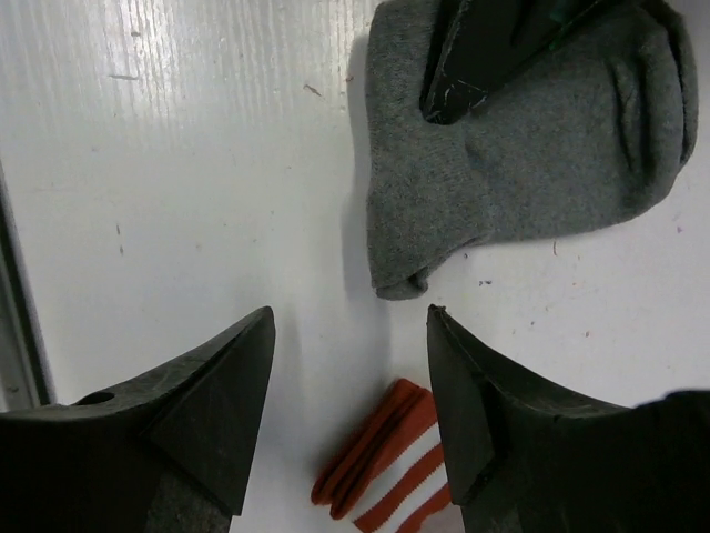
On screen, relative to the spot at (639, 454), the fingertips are higher.
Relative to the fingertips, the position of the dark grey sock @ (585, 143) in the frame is higher.
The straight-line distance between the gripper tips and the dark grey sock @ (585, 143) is 120 mm.
